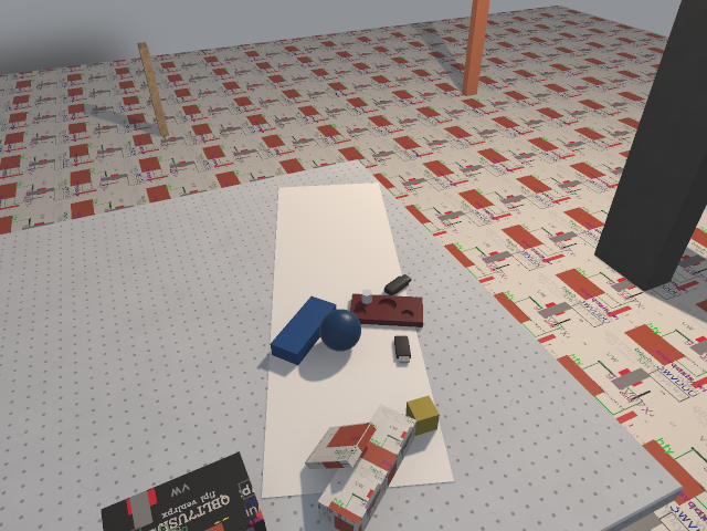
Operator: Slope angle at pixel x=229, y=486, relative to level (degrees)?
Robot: 0
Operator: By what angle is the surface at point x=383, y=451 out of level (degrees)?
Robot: 0
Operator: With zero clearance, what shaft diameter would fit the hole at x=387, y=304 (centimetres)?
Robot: 2.7
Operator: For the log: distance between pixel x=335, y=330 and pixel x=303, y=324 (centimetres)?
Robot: 6.5
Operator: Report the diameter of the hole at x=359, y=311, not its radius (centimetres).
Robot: 1.9
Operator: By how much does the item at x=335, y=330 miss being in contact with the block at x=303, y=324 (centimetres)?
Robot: 0.5
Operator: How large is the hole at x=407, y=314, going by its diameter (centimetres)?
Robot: 1.9
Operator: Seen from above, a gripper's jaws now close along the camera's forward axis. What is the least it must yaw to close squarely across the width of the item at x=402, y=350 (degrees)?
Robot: 88
